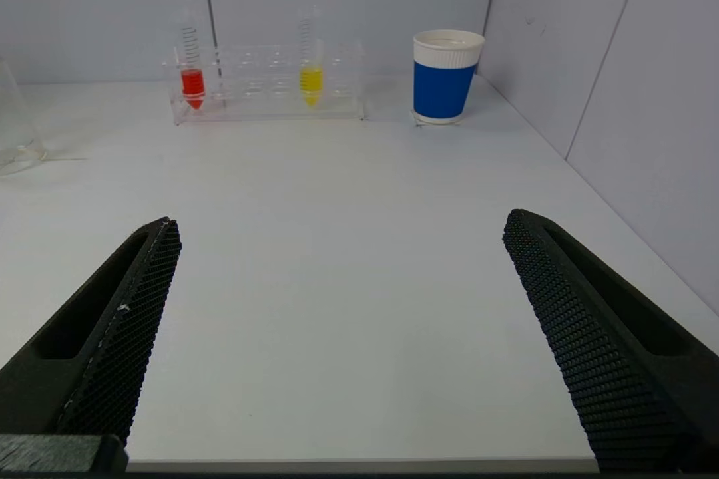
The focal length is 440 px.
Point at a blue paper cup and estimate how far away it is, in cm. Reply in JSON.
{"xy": [449, 48], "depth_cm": 45.6}
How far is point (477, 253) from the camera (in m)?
0.34
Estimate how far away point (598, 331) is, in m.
0.08
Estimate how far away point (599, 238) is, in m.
0.35
